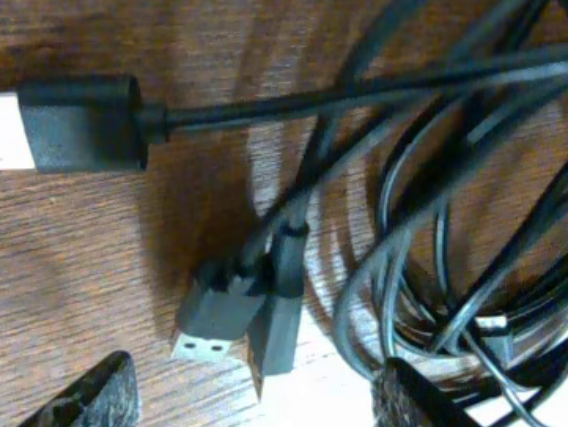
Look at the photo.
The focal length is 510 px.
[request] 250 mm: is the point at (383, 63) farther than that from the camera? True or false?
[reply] False.
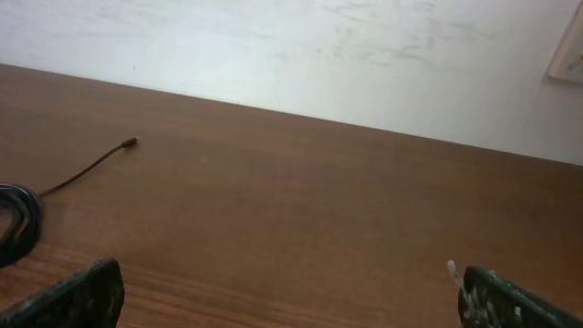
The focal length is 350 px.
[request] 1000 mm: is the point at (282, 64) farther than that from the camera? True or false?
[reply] False.
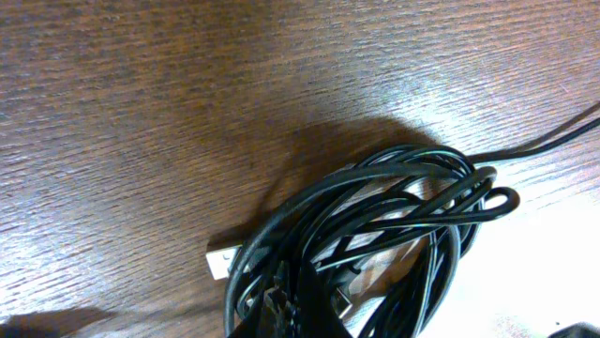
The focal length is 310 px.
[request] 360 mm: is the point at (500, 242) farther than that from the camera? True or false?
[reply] False.
